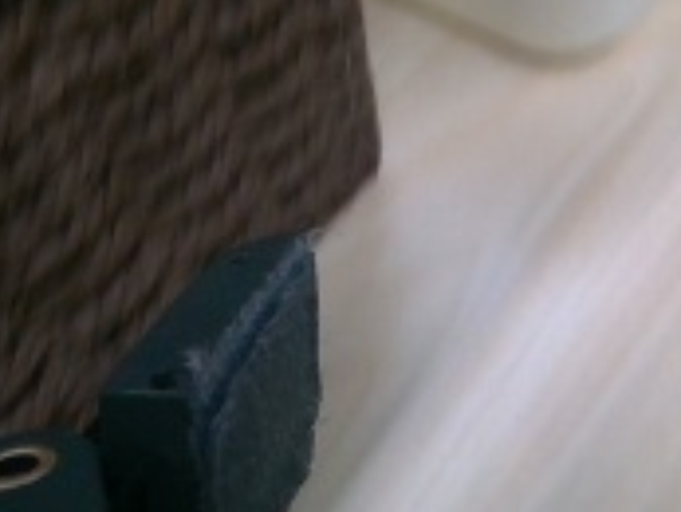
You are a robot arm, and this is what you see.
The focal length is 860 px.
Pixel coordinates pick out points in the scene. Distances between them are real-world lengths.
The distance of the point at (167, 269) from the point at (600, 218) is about 10.8 centimeters.
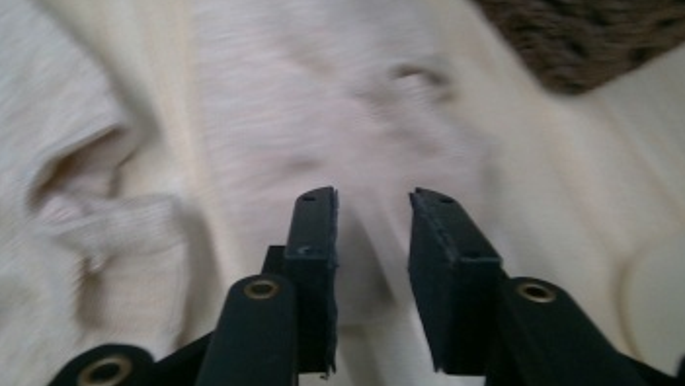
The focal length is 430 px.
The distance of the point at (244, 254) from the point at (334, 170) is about 3.4 centimeters.
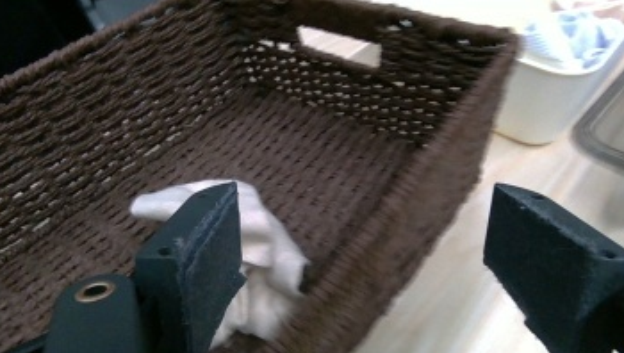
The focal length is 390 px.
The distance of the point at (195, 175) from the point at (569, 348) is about 31.4 centimeters.
